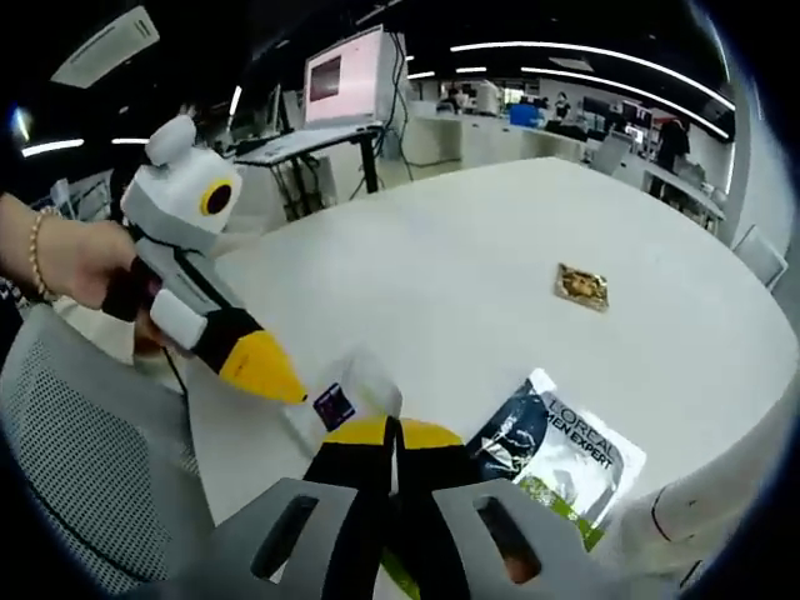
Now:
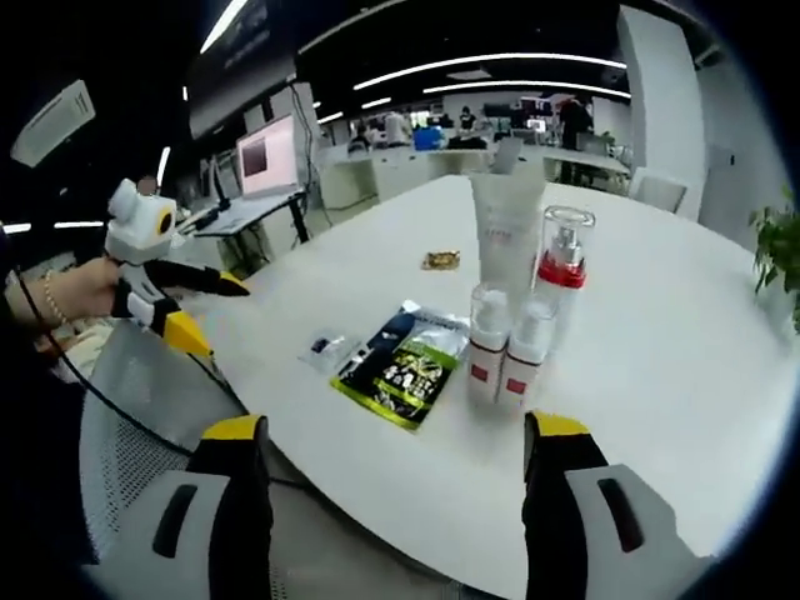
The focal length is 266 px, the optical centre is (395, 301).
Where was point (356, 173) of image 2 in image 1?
[443, 131]
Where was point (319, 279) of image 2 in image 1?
[380, 259]
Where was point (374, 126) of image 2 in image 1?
[466, 92]
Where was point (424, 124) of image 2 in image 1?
[517, 102]
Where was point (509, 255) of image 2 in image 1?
out of view
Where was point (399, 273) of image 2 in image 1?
[517, 289]
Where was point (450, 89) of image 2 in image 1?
[549, 73]
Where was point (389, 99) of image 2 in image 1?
[484, 69]
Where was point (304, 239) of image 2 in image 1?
[372, 188]
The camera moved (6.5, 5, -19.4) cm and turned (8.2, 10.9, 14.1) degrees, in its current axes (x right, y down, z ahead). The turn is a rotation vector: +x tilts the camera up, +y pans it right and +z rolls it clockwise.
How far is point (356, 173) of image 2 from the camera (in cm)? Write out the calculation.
Same point in image 1: (443, 131)
Lens distortion: too large to triangulate
Depth ≈ 351.9 cm
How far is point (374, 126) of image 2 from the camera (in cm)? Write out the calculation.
Same point in image 1: (466, 92)
Lens distortion: too large to triangulate
Depth ≈ 439.5 cm
